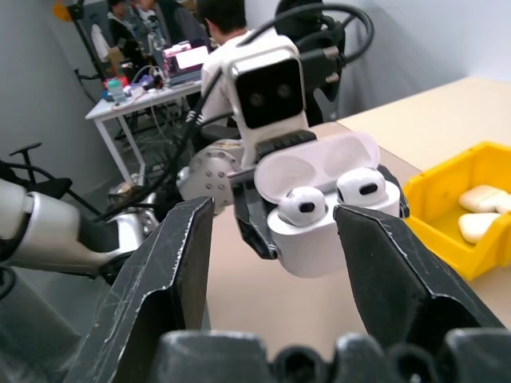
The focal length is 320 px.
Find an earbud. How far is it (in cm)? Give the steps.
Position in the image: (302, 207)
Endpoints: (278, 211), (325, 202)
Size in pixels = sqrt((325 - 278)**2 + (211 - 202)**2) = 48 px
Real size ~ 2.0 cm
Depth = focal length * real size / size in pixels = 320 * 2.0 / 48 = 13.3 cm
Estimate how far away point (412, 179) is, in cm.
35.6
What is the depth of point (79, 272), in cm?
30.6
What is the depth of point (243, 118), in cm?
18.1
